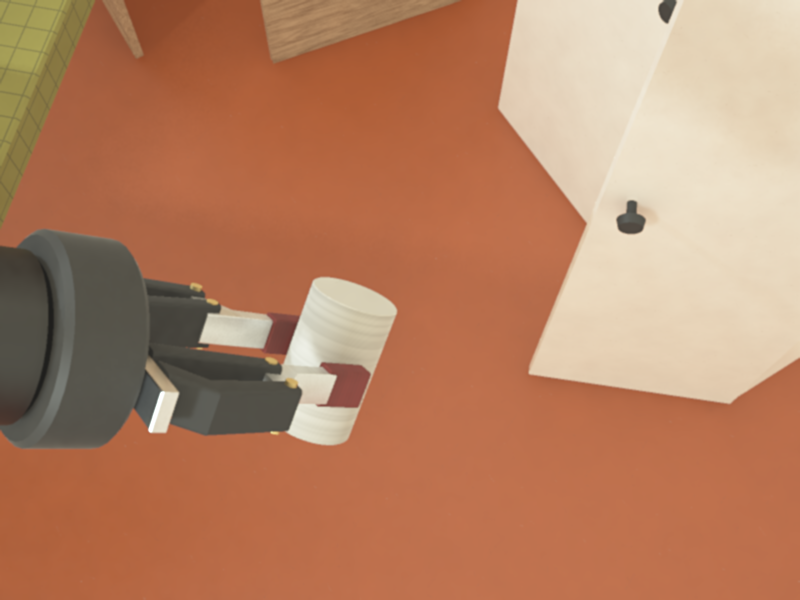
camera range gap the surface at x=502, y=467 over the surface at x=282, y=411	1.00 meters.
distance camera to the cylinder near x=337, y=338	0.36 meters.
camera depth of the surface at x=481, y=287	1.43 meters.
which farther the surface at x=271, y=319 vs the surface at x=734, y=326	The surface at x=734, y=326.
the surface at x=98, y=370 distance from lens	0.29 meters.
